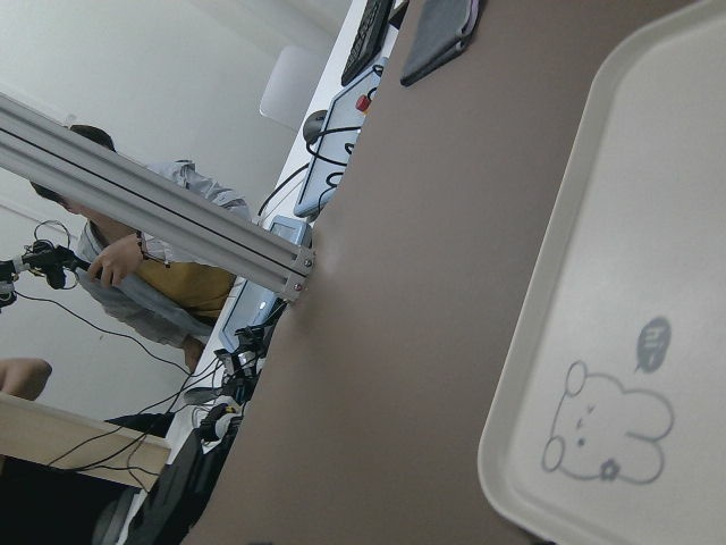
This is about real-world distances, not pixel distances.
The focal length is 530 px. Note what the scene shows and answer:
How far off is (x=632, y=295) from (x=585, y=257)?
0.044m

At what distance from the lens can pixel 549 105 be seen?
1.360 ft

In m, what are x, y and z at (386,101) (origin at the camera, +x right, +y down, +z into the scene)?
(0.030, -0.232, 0.705)

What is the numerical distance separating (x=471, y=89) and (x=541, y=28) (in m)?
0.086

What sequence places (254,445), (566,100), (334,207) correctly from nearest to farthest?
1. (566,100)
2. (254,445)
3. (334,207)

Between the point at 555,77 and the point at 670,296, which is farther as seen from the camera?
the point at 555,77

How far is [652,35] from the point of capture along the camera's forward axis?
338mm

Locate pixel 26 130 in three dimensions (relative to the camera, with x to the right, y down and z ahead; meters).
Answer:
(-0.332, -0.144, 0.518)

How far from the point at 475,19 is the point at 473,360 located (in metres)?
0.406

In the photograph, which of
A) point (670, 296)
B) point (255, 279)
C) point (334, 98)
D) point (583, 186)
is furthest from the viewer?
point (334, 98)

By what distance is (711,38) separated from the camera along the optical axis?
1.012ft

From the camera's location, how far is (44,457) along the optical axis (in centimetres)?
105.9

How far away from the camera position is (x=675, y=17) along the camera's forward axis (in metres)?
0.322

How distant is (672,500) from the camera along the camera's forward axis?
0.224m

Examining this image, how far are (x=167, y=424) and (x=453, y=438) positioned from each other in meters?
1.161

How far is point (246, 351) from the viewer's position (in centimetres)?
90.6

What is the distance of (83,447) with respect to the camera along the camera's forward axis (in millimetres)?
1098

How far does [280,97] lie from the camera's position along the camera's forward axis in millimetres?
1902

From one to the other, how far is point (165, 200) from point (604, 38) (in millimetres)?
452

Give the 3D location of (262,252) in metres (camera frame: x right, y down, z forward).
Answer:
(-0.122, -0.028, 0.639)

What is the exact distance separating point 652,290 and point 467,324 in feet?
0.445

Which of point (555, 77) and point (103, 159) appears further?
point (103, 159)

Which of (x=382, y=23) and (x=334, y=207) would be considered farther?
(x=382, y=23)
